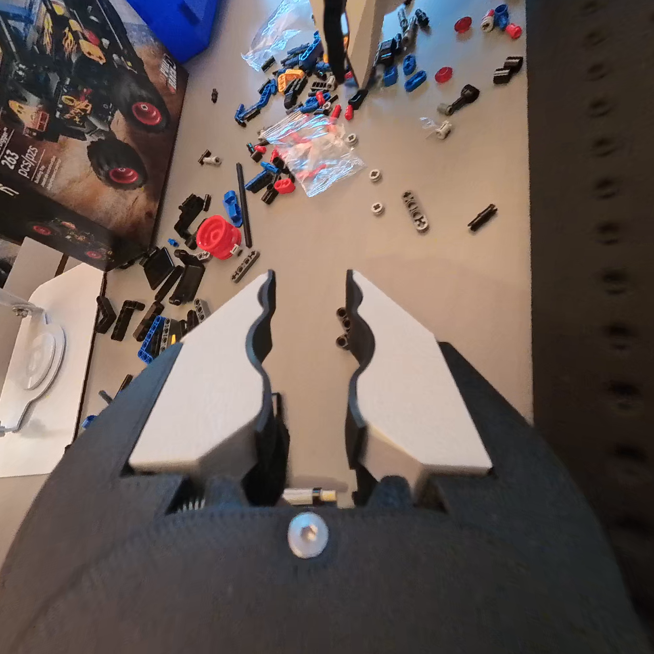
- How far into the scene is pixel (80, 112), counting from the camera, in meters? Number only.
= 0.260
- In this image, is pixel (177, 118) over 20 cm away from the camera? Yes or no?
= yes
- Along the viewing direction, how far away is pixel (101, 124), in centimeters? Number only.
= 27.6
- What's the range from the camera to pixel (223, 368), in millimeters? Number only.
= 84
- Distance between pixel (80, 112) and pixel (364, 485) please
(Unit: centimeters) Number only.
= 36.5
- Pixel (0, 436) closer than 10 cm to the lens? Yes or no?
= no
